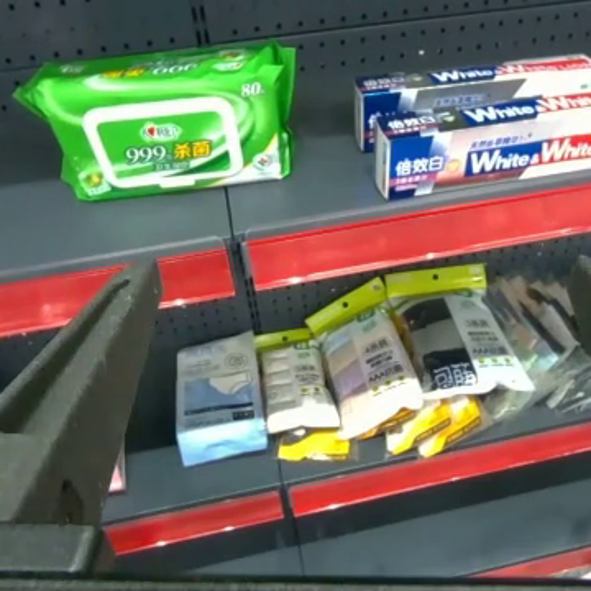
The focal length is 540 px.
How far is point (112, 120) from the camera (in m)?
0.415
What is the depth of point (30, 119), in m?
0.603
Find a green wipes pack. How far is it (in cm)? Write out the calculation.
Pixel: (166, 120)
Endpoints: (55, 134), (287, 109)
Size in pixels = √((287 - 55)² + (134 - 109)²) = 233 px
Physical size ≈ 18.2 cm
Distance = focal length · physical size / size in pixels = 540 · 18.2 / 233 = 42.2 cm
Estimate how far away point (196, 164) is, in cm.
45.1
